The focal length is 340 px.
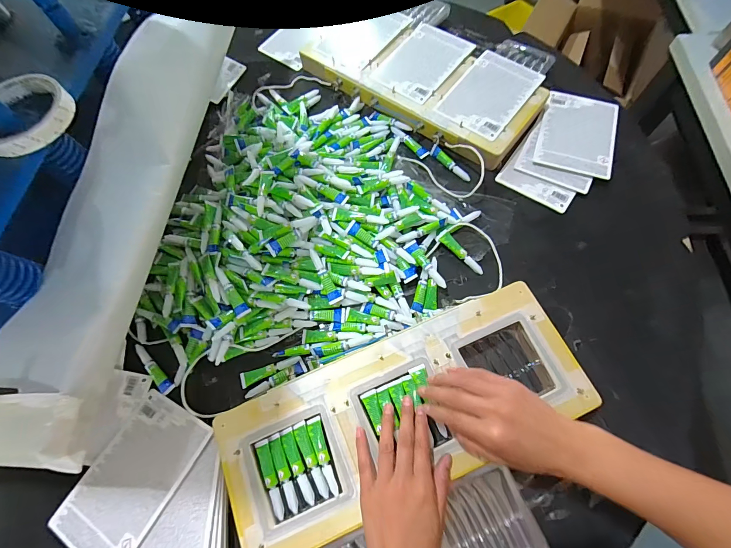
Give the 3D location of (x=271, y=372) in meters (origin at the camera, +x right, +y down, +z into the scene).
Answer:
(-0.124, 0.130, 0.450)

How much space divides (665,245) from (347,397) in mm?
500

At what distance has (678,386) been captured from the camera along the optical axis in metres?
0.418

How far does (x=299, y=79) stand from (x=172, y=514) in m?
0.708

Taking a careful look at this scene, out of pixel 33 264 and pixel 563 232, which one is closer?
pixel 33 264

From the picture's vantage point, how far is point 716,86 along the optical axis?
582mm

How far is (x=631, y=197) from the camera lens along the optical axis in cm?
50.1

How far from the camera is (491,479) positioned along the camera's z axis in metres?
0.383

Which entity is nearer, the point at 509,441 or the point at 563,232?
the point at 509,441

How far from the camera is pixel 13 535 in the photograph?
1.355 ft

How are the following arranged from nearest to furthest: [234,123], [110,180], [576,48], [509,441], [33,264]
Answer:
[509,441] < [33,264] < [110,180] < [234,123] < [576,48]

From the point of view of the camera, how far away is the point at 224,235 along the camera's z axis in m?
0.496

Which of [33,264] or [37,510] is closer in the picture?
[33,264]

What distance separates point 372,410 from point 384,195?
315 millimetres

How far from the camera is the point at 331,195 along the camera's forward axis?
50.4 centimetres

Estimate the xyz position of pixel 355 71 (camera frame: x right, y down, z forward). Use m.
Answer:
(-0.017, -0.362, 0.606)

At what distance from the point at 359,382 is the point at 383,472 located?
100mm

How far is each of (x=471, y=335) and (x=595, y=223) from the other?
266 mm

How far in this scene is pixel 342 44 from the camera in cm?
63.4

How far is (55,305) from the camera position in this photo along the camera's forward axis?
1.087 ft

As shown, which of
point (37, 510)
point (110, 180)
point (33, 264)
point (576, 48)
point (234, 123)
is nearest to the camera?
point (33, 264)

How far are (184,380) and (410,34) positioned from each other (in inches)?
27.11

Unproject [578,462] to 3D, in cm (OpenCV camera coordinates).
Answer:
(18.7, 16.6, 29.9)
